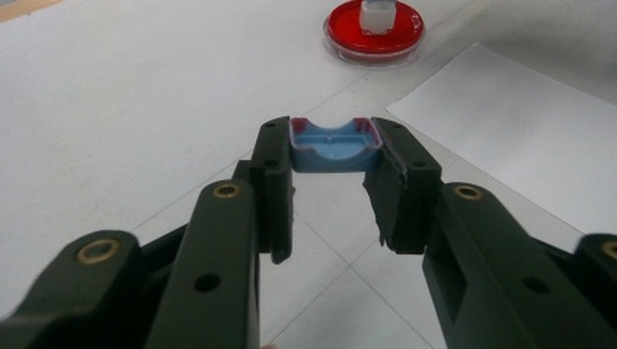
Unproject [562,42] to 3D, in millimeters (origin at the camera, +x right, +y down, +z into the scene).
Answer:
(203, -104, 249)

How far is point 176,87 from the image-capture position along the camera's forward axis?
0.762ft

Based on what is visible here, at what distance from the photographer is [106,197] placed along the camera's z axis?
17.8cm

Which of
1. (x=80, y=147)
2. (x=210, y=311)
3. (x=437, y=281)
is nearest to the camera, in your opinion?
(x=210, y=311)

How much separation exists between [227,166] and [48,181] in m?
0.106

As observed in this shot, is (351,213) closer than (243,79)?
Yes

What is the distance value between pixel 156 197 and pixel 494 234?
0.549ft

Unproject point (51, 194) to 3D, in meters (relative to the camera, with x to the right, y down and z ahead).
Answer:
(-0.147, 0.012, 0.180)

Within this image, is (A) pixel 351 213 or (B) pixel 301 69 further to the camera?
(B) pixel 301 69

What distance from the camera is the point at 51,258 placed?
0.516 feet

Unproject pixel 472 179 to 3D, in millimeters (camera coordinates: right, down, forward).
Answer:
(94, 3, 178)

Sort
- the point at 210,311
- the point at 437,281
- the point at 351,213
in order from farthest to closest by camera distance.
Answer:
the point at 351,213 > the point at 437,281 > the point at 210,311

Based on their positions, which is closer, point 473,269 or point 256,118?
point 473,269

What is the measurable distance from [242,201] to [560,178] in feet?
0.620

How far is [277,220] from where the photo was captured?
0.284 feet

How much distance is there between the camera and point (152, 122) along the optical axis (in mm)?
212

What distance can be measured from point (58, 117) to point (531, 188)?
0.304 metres

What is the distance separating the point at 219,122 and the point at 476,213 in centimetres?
17.4

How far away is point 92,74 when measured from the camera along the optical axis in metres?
0.244

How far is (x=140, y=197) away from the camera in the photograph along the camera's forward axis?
0.178m

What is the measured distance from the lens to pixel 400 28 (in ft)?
0.807

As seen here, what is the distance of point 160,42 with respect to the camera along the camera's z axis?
0.876 ft
